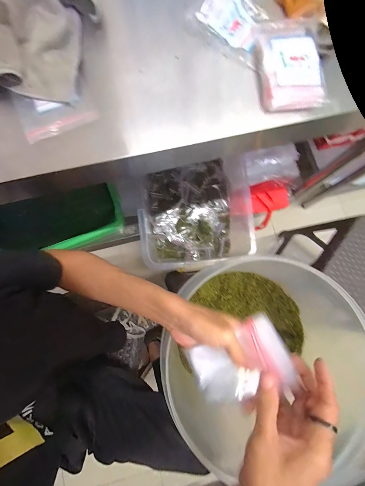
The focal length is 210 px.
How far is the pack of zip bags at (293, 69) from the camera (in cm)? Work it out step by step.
Edge pixels: (288, 28), (288, 111)
Real span ≈ 11.9 cm
Span in pixels = 111 − 28 = 83 px
Distance = focal length × real span / span in pixels = 210 × 11.9 / 83 = 30.1 cm
